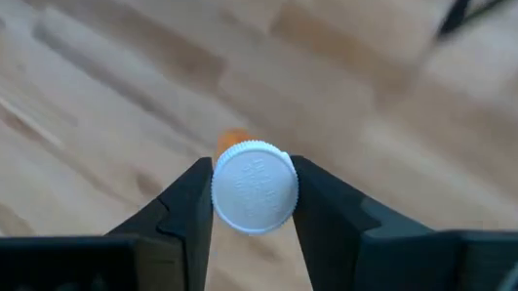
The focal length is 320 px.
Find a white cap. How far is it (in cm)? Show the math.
Location: (255, 177)
Edges: (255, 141), (255, 233)
Size in pixels = 233 - 141 = 92 px
Physical size ≈ 2.7 cm
Distance = focal length × physical size / size in pixels = 320 × 2.7 / 92 = 9.4 cm
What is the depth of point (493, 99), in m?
0.269
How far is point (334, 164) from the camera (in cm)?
29.2
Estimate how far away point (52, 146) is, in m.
0.357
